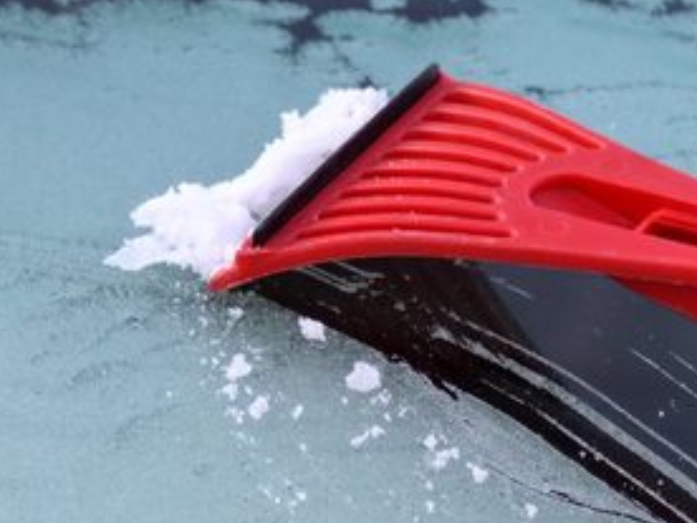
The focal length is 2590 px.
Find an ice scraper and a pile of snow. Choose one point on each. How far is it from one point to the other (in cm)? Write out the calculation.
Ice scraper: at (622, 233), depth ≈ 59.7 cm
Pile of snow: at (243, 195), depth ≈ 62.3 cm
Gap across the image ≈ 9.2 cm
Depth gap = 62.3 − 59.7 = 2.6 cm
Distance = √(gap across the image² + depth gap²) = √(9.2² + 2.6²) = 9.6 cm
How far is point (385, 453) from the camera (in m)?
0.590
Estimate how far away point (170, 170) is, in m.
0.633
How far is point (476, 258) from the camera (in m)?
0.603
